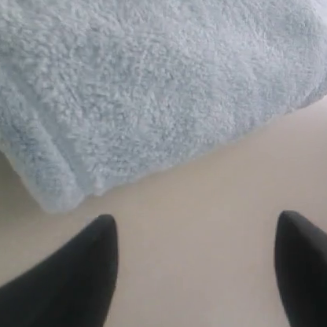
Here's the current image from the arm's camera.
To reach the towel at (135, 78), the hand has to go left.
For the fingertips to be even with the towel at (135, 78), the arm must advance 67 mm.
